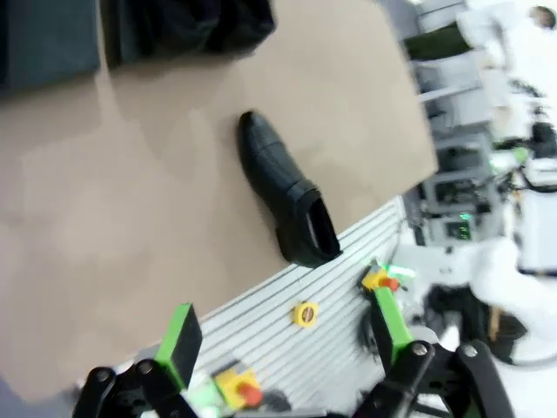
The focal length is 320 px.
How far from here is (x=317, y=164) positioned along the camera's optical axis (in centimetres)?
60.9

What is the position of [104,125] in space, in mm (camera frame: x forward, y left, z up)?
(365, 234, 118)

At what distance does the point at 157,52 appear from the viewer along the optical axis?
0.334 metres

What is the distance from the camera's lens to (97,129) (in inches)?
14.15

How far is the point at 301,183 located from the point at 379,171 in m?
0.346

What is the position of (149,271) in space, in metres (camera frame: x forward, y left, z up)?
(0.398, 0.176, -0.077)

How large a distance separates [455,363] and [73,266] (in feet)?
1.321

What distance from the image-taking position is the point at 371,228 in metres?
0.931

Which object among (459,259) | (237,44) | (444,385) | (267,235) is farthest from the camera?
(459,259)

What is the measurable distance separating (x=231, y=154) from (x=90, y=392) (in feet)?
1.429

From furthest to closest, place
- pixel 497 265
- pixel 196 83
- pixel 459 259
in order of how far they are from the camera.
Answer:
1. pixel 459 259
2. pixel 497 265
3. pixel 196 83

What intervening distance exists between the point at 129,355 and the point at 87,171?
0.252m

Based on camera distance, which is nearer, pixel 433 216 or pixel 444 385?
pixel 444 385

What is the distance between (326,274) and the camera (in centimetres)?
80.7

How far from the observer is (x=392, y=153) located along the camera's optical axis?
2.591ft

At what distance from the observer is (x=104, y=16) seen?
349 millimetres

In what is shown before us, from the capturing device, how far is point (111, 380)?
0.090m

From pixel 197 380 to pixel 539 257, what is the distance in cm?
298.7

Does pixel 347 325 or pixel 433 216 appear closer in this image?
pixel 347 325

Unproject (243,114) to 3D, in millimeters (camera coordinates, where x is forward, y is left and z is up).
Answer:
(491, 59, 161)

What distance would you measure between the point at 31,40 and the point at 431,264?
3.354ft

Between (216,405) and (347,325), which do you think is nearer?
(216,405)

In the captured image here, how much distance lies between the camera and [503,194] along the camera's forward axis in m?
2.177
